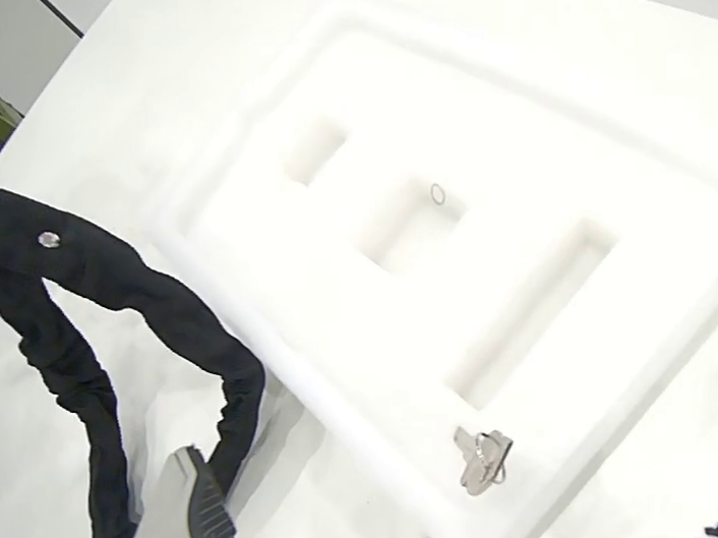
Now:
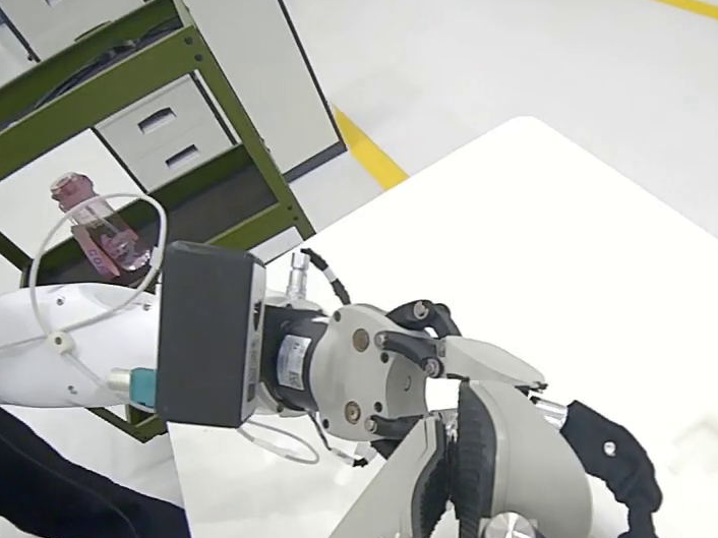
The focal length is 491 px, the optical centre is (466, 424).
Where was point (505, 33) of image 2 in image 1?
out of view
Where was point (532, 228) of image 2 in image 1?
[204, 30]
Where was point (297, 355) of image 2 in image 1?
out of view
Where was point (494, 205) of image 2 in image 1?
[164, 26]
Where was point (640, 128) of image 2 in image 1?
out of view
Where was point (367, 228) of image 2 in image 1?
[45, 119]
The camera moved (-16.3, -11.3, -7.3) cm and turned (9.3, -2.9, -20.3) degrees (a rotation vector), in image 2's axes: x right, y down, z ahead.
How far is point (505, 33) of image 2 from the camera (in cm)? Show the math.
Same point in image 1: out of view, so can't triangulate
Depth by eye ~ 218.5 cm
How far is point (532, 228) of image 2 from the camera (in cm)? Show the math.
Same point in image 1: (204, 30)
Lens distortion: too large to triangulate
Depth by eye ~ 56.1 cm
